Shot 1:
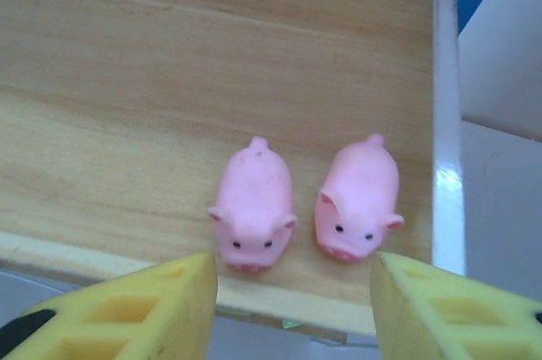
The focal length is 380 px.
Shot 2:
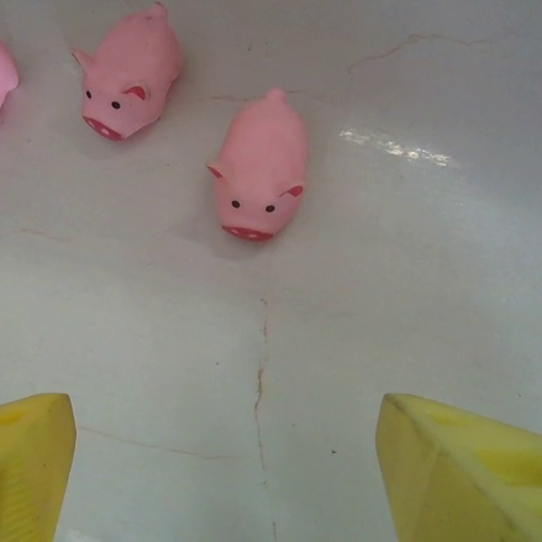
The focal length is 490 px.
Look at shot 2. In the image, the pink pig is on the left.
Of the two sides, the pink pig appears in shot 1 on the right.
